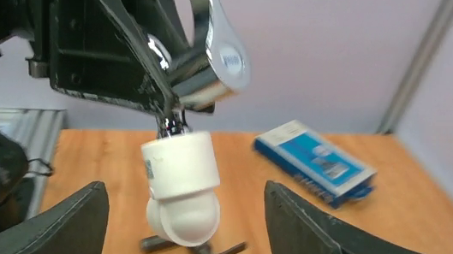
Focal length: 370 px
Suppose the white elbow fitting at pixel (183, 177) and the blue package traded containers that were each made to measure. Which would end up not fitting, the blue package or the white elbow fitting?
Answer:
the blue package
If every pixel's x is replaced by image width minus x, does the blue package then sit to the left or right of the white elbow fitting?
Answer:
left
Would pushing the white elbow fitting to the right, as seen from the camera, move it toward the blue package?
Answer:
yes
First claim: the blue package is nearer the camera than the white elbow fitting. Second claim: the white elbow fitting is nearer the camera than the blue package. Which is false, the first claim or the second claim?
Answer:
the first claim
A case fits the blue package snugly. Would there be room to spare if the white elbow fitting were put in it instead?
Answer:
yes
